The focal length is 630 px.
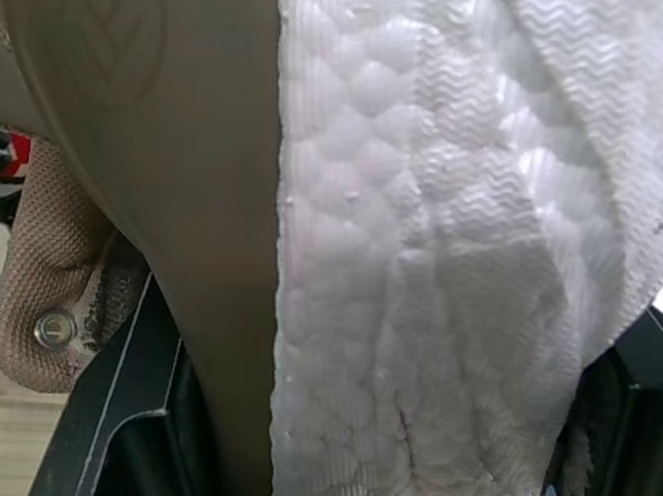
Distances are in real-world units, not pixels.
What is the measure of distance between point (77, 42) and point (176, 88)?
0.039 ft

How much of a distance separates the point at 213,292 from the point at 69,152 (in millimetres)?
21

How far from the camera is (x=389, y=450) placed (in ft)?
0.220

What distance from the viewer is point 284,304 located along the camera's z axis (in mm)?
59

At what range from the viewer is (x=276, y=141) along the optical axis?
58 millimetres

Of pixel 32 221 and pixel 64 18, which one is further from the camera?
pixel 32 221

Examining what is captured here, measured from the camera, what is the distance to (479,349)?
0.061 meters

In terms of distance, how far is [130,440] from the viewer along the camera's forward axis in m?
0.063

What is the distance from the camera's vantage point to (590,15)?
61mm

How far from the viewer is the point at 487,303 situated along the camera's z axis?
0.058 m

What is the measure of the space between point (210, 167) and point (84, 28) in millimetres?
19

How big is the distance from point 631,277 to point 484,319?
0.051 ft

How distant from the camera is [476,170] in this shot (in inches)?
2.21

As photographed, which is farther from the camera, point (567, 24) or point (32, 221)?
point (32, 221)

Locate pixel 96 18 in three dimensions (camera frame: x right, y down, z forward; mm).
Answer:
(-23, -22, 59)

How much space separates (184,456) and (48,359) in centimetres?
3.8

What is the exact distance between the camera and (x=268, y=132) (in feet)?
0.189

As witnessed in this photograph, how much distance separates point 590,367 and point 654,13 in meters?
0.037

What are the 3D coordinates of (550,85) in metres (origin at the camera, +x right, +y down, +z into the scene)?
(0.021, -0.015, 0.059)

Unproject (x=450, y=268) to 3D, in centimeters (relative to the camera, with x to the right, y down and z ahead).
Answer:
(1.1, 0.2, 5.7)
